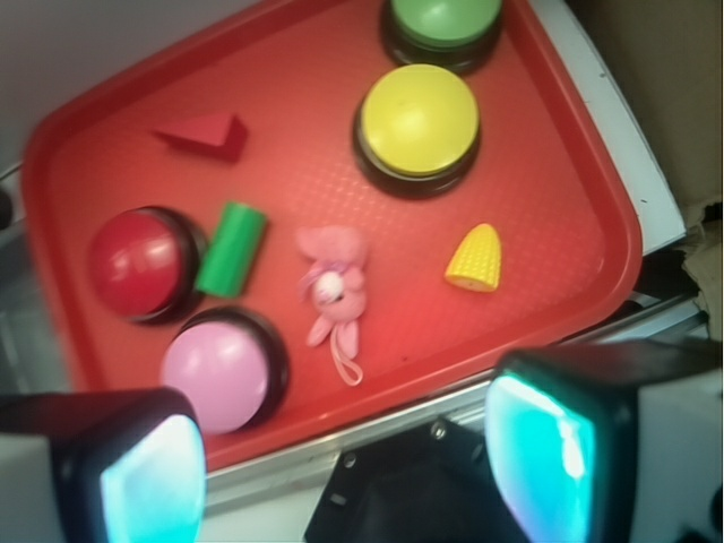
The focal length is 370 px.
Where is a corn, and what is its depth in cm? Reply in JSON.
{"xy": [473, 268], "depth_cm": 22.2}
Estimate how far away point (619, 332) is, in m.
0.23
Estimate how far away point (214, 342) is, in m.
0.23
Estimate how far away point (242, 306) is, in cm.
26.0
